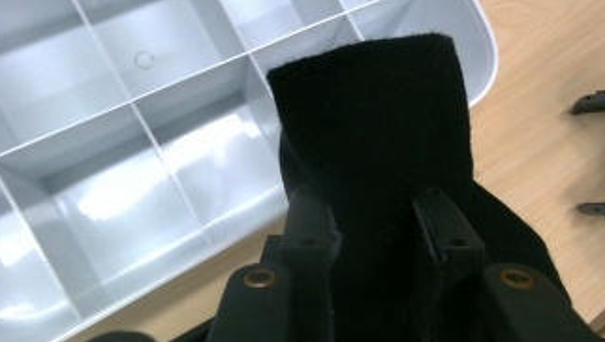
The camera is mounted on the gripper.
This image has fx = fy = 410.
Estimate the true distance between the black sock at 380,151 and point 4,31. 23.8 cm.
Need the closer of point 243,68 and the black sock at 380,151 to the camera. The black sock at 380,151.
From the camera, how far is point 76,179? 23.2 cm.
